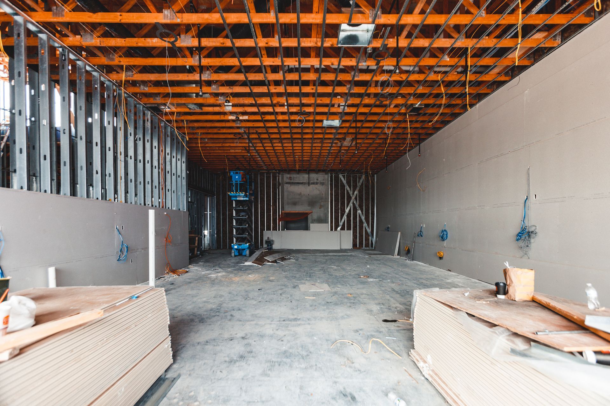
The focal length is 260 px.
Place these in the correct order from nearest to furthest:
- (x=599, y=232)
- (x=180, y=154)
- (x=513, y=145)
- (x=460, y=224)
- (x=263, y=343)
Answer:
(x=263, y=343) → (x=599, y=232) → (x=513, y=145) → (x=460, y=224) → (x=180, y=154)

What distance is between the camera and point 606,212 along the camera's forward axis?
3137 millimetres

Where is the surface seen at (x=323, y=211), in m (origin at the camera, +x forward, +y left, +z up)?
(13.61, -0.96, -0.44)

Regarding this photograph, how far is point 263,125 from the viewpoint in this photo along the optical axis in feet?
23.4

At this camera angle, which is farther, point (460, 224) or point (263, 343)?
point (460, 224)

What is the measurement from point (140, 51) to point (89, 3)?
1.13 metres

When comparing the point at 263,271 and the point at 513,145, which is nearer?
the point at 513,145

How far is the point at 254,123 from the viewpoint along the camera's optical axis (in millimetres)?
6996

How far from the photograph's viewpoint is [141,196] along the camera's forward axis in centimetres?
573

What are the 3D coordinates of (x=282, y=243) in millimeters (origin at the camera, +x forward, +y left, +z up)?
(12273, 1046, -1892)

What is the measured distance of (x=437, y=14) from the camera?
3.43 meters

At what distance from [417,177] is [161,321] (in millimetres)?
8334

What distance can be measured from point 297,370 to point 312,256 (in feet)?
24.8

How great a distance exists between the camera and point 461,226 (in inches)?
242

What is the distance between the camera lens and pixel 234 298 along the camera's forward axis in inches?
168

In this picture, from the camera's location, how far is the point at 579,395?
109 centimetres

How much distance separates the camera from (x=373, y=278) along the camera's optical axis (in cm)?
581

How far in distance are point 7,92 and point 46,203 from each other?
5.50 meters

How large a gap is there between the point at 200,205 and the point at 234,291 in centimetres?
831

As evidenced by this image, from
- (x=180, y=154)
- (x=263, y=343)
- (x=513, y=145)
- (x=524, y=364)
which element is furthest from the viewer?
(x=180, y=154)

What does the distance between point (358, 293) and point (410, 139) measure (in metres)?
5.76

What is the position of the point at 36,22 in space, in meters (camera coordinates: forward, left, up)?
(3.46, 3.54, 2.37)
